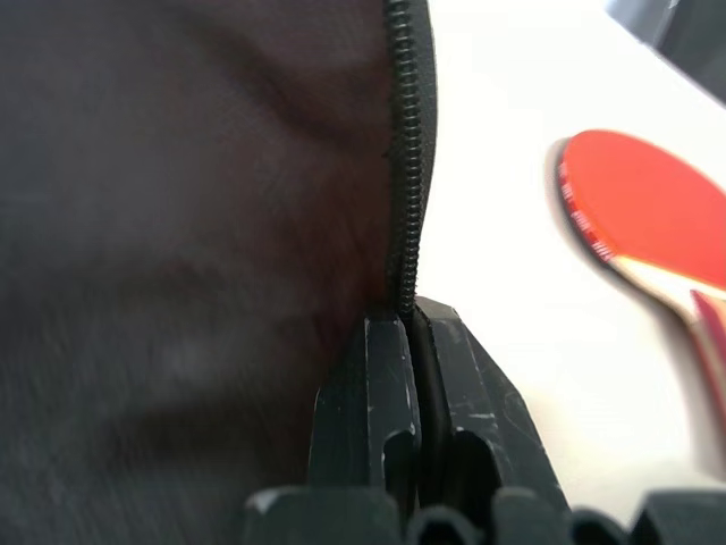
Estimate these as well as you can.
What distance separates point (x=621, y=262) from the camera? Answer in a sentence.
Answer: The camera depth at point (x=621, y=262) is 23.2 centimetres.
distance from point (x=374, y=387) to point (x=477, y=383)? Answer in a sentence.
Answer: Point (x=374, y=387) and point (x=477, y=383) are 1.5 centimetres apart.
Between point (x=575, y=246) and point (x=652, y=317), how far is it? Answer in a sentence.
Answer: The real-world distance between point (x=652, y=317) and point (x=575, y=246) is approximately 5.1 centimetres.
